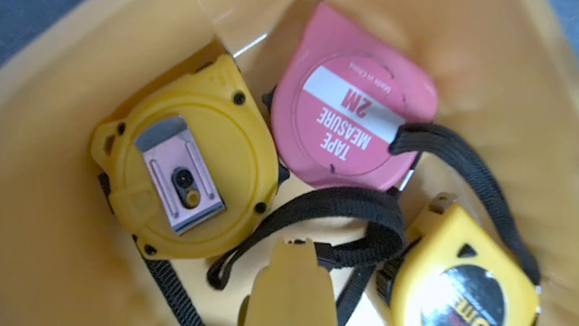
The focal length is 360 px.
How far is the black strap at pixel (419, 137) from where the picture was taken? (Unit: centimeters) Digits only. 13.2
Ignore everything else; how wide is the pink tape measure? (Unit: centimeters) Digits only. 4.6
